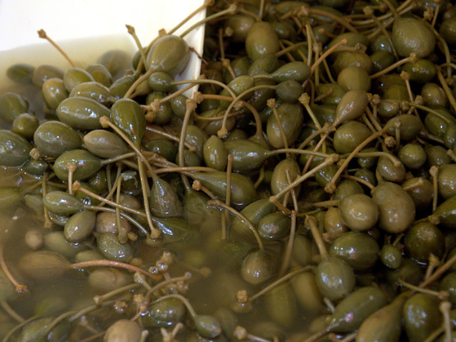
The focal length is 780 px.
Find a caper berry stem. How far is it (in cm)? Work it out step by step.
Position in the image: (114, 265)
Edges: (67, 265), (161, 275)
Size in pixels = √((161 - 67)² + (275 - 265)²) = 95 px
Real size ≈ 3.2 cm
Depth = focal length × real size / size in pixels = 780 × 3.2 / 95 = 26.3 cm
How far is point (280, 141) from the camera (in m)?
0.290
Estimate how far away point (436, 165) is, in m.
0.278
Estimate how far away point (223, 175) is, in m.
0.278
